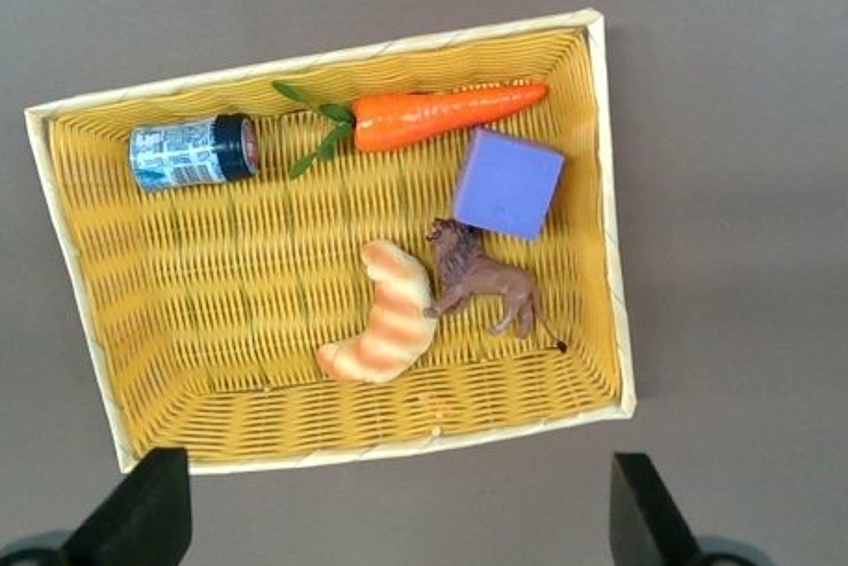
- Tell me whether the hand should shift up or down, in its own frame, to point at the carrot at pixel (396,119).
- Up.
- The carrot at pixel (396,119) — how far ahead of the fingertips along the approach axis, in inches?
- 13.9 inches.
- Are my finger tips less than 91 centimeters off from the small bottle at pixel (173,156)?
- Yes.
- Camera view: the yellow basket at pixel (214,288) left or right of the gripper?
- Left.
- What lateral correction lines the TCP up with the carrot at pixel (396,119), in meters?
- Left 0.027 meters.
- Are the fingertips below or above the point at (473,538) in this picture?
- Above.
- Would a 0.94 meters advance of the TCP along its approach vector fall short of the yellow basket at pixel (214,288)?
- No.
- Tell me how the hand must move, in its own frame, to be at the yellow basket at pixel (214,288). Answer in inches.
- Left 6.9 inches, then down 2.0 inches, then forward 15.7 inches.
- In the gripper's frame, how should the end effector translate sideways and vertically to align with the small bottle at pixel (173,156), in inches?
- Left 7.1 inches, then up 2.2 inches.
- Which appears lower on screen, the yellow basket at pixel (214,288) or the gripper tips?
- The gripper tips.
